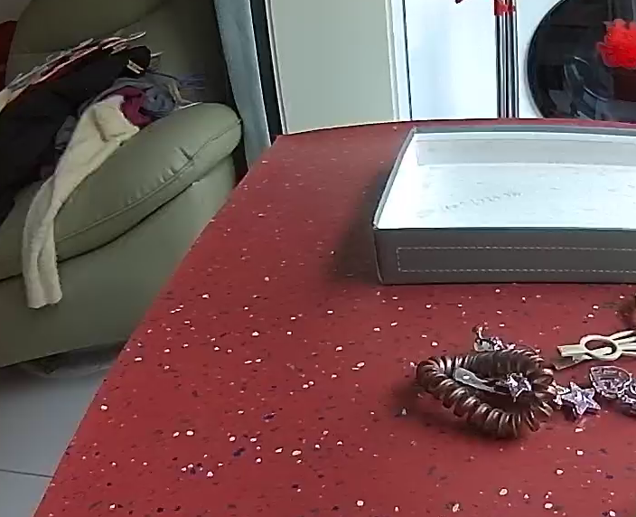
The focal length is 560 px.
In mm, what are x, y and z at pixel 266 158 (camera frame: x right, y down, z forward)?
(-58, -107, 591)

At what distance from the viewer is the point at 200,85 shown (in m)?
1.398

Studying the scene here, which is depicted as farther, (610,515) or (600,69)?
(600,69)

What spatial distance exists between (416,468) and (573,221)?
8.80 inches

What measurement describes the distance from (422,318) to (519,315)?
0.165 ft

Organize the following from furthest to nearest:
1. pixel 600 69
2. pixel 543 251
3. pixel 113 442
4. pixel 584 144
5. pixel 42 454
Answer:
pixel 600 69
pixel 42 454
pixel 584 144
pixel 543 251
pixel 113 442

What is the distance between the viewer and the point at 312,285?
1.108 feet

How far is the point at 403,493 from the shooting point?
0.617ft

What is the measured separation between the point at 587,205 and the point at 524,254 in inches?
4.72

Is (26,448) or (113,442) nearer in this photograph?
(113,442)

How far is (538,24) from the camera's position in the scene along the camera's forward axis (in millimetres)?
1241

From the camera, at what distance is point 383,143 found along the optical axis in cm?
56.8

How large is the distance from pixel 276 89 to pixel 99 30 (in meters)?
0.702

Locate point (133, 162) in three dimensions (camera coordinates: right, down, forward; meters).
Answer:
(-0.355, -0.191, 1.016)

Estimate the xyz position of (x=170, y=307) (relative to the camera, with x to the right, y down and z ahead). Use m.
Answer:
(-0.096, 0.028, 0.350)

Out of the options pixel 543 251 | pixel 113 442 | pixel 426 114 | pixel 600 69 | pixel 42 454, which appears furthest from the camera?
pixel 426 114

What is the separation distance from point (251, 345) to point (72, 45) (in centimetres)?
159.0

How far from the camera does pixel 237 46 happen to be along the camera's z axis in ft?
3.940

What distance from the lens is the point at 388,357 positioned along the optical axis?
26.0 cm

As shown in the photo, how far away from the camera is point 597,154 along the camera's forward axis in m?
0.436

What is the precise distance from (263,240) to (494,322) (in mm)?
197

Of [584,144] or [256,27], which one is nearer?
[584,144]

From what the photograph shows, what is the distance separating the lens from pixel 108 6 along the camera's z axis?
4.851 ft
